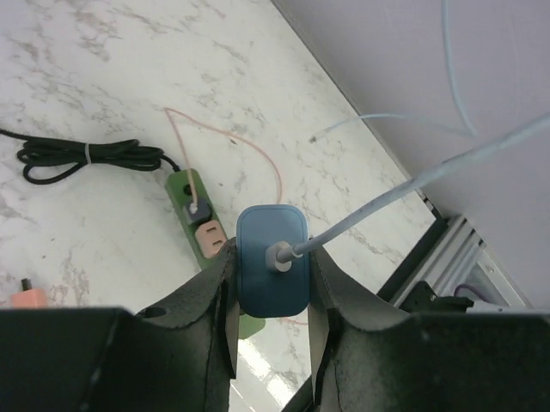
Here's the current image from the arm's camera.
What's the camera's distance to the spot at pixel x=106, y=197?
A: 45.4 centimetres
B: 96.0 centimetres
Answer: A
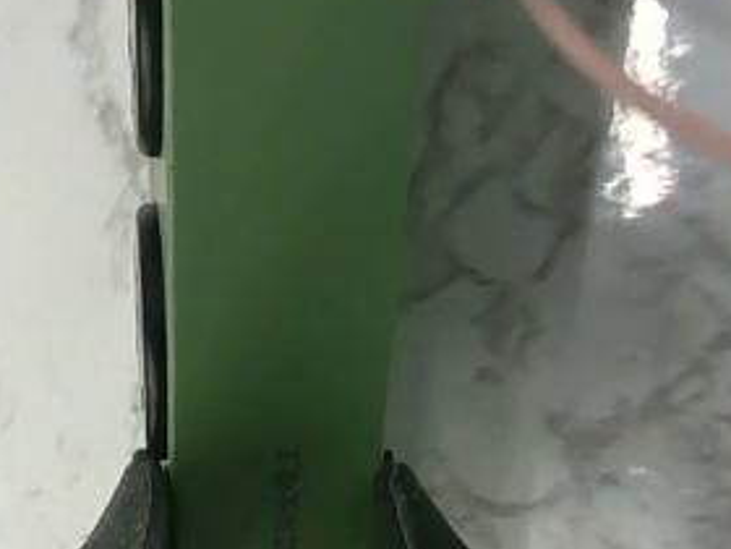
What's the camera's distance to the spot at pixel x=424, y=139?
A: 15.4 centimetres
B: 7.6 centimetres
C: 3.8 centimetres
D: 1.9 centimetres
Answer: A
